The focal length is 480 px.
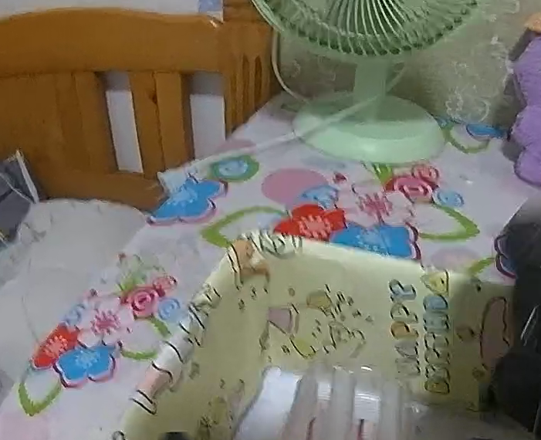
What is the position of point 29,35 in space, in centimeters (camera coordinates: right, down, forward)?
(-41.9, -33.8, 71.1)

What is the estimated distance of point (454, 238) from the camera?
38.0cm

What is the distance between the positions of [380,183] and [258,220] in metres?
0.131

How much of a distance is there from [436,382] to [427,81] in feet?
1.573

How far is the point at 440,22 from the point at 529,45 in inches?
7.27

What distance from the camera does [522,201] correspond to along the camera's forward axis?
17.17 inches

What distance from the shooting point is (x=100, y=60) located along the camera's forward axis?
27.56 inches

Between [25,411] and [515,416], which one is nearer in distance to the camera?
[515,416]

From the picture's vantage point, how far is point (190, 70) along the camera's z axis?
0.664 meters

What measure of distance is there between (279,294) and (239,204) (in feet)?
0.657

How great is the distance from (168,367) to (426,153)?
0.418m

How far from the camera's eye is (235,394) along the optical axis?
0.214m

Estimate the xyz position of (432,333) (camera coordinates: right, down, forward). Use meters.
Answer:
(0.074, 0.051, 0.204)

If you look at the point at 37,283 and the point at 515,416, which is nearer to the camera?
the point at 515,416

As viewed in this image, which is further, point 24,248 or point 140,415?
point 24,248

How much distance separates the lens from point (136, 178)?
0.819 m

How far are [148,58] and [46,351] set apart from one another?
1.678 ft

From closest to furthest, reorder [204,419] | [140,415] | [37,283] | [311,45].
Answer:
1. [140,415]
2. [204,419]
3. [311,45]
4. [37,283]

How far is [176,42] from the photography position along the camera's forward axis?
0.644 m

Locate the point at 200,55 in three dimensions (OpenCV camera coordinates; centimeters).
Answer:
(-10.2, -23.6, 64.6)

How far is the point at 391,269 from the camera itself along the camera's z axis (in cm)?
19.8

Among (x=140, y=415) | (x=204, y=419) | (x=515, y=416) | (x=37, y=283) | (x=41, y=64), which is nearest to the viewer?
(x=515, y=416)

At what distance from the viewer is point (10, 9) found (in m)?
0.724
